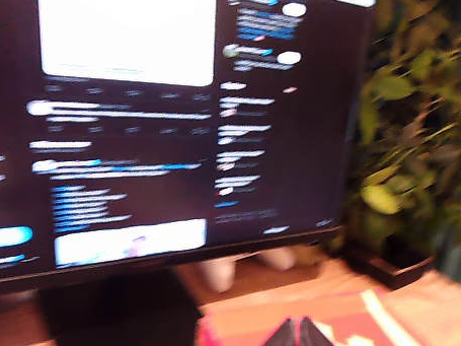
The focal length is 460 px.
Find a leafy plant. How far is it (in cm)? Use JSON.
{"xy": [442, 126], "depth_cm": 71.5}
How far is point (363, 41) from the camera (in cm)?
54.9
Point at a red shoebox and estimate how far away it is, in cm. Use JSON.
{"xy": [372, 339], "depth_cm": 46.3}
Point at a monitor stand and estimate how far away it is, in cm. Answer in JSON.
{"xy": [118, 326], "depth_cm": 55.8}
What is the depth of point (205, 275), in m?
0.679
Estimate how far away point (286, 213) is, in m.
0.581
